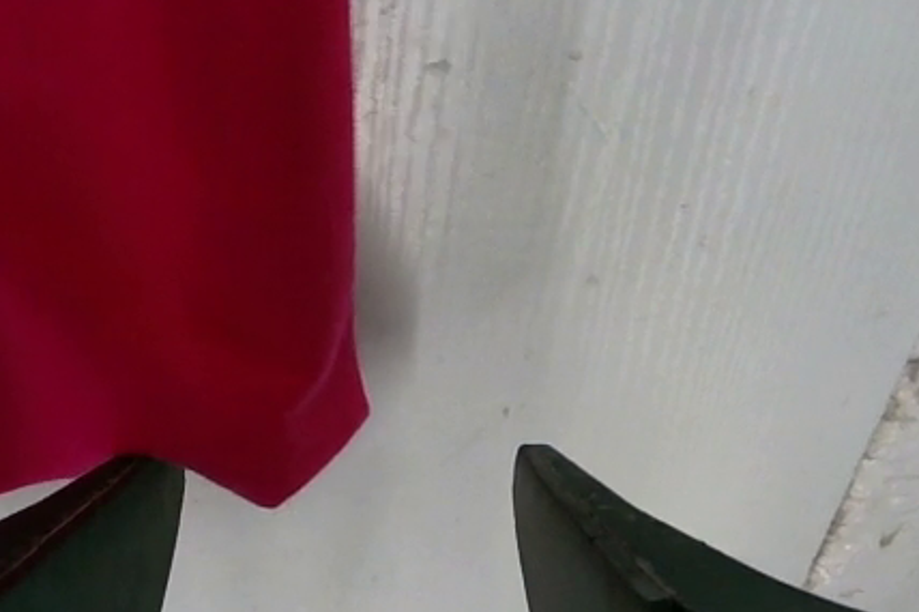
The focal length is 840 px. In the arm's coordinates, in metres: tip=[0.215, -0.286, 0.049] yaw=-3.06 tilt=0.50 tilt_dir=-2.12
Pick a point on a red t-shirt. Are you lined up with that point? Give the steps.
Red t-shirt: pixel (26, 136)
Spot straight below the gripper: (321, 410)
Error right in the picture ≈ -0.045 m
Error up in the picture ≈ 0.056 m
Picture right, in the arm's axes = (cos(yaw), sin(yaw)) = (cos(-3.06), sin(-3.06)) = (-0.997, -0.082)
Picture up, in the arm's axes = (-sin(yaw), cos(yaw)) = (0.082, -0.997)
Move = error right × picture right + error up × picture up = -0.045 × (-0.997, -0.082) + 0.056 × (0.082, -0.997) = (0.049, -0.052) m
Goal = tip + move = (0.215, -0.286) + (0.049, -0.052) = (0.264, -0.338) m
Distance to move = √(0.049² + (-0.052)²) = 0.071 m
Lined up (within 0.02 m)? 0.071 ≥ 0.02, so no
